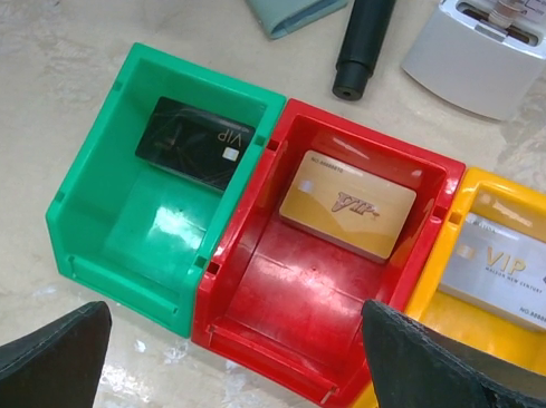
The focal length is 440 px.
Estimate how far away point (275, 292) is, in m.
0.349
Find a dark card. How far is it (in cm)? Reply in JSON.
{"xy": [195, 143], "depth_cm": 34.5}
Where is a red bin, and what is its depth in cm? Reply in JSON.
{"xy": [281, 293], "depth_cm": 34.8}
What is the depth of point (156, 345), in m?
0.362
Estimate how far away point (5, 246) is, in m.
0.395
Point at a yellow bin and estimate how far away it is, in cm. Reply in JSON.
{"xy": [488, 195], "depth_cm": 27.2}
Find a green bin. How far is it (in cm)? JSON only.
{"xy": [135, 229], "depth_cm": 37.6}
